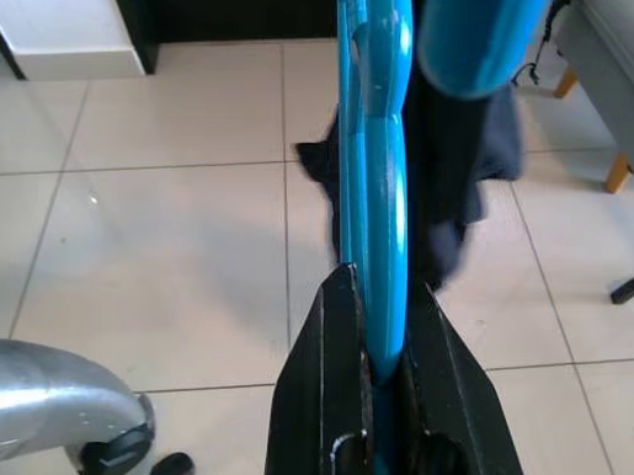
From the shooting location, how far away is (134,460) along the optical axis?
1.776 feet

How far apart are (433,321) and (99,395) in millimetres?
451

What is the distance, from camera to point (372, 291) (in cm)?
7.2

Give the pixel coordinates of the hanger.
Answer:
(378, 111)

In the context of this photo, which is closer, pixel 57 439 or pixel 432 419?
pixel 432 419

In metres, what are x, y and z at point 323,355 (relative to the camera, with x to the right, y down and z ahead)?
(0.001, 0.017, 0.073)

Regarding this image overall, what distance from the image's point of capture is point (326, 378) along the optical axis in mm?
69

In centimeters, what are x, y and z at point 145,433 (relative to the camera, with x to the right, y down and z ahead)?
(-18.1, 20.7, 54.3)

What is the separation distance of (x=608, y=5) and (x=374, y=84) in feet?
3.869

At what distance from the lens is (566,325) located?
3.224 feet

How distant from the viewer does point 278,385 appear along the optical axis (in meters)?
0.075

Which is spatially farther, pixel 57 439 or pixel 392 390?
pixel 57 439

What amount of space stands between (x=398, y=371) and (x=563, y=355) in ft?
3.340

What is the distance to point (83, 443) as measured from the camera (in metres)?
0.499

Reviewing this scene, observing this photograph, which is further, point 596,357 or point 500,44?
point 596,357

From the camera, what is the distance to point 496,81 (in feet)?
0.218

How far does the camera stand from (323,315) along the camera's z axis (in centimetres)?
8.0
